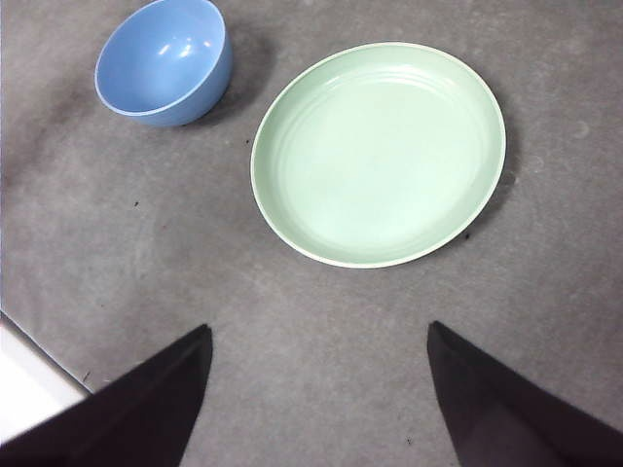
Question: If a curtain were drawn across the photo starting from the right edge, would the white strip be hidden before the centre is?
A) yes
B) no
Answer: B)

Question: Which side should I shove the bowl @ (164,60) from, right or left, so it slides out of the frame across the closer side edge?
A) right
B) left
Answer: A)

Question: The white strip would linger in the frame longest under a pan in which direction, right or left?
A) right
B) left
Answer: B)

